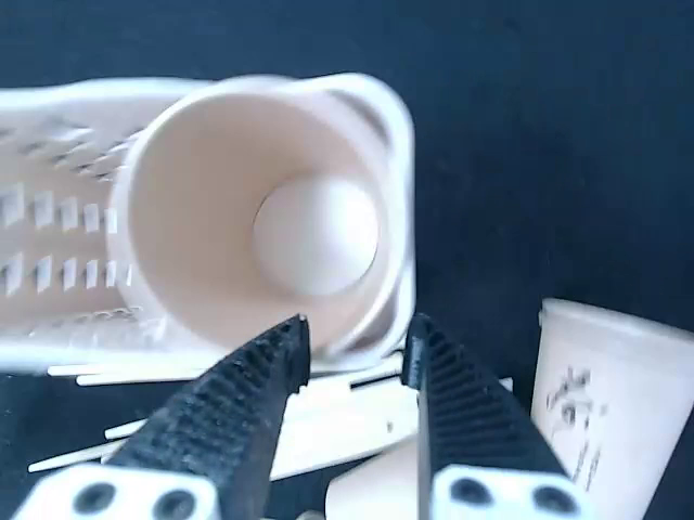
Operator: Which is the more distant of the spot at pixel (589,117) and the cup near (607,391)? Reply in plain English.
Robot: Comparing the cup near (607,391) and the spot at pixel (589,117), the more distant object is the spot at pixel (589,117).
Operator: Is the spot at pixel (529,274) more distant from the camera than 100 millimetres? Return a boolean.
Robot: true
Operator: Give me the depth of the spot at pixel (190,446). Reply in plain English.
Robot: From where the picture was taken, the spot at pixel (190,446) is about 8.4 centimetres away.
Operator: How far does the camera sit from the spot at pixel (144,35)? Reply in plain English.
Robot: The estimated depth of the spot at pixel (144,35) from the camera is 28.6 centimetres.
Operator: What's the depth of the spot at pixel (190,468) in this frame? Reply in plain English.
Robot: In camera coordinates, the spot at pixel (190,468) has a depth of 8.0 centimetres.
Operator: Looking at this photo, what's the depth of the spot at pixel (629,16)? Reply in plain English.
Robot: The spot at pixel (629,16) lies at roughly 26.3 centimetres from the camera.
